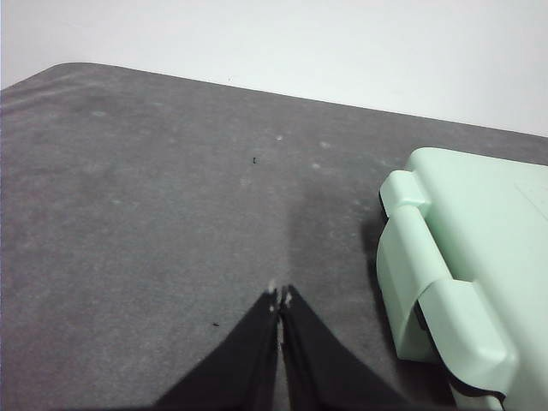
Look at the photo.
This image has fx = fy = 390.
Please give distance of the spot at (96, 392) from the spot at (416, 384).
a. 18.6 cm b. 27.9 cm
a. 18.6 cm

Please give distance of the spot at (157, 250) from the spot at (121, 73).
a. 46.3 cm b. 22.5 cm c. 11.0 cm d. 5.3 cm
a. 46.3 cm

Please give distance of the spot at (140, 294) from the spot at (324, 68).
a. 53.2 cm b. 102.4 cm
a. 53.2 cm

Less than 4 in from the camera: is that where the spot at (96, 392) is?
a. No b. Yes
a. No

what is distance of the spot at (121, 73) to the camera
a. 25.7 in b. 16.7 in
a. 25.7 in

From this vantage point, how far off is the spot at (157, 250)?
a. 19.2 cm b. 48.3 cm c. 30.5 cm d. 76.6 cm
c. 30.5 cm

